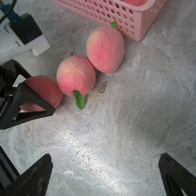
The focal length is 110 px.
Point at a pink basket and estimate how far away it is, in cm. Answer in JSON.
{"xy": [134, 34], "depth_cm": 22.4}
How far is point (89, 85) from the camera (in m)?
0.208
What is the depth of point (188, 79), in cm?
19.8
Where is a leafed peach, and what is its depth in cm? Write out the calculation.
Location: (76, 74)
Edge pixels: (56, 77), (95, 73)
Apparent span = √((95 - 56)² + (77 - 73)²) = 39 px
True span ≈ 7.2 cm
Depth = focal length × true span / apparent span = 110 × 7.2 / 39 = 20.3 cm
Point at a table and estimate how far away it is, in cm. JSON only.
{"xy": [181, 101], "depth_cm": 19.4}
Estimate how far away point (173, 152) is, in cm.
18.3
